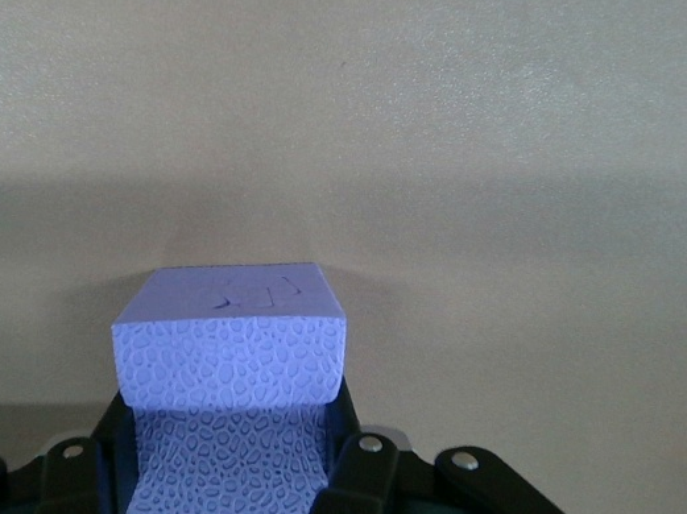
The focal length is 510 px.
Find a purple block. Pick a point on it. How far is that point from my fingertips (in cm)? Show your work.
Where the fingertips would meet: pixel (234, 398), depth ≈ 16.4 cm
Purple block: pixel (219, 336), depth ≈ 13.4 cm
Ahead = object depth − fingertip depth = 13.4 − 16.4 = -3.0 cm
Right of the fingertips ≈ -0.2 cm
Down from the fingertips ≈ -2.7 cm
Distance = √(ahead² + right² + down²) = √((-3.0)² + (-0.2)² + (-2.7)²) = 4.0 cm
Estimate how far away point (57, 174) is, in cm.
18.5
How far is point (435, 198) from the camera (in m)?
0.190
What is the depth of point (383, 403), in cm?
20.1
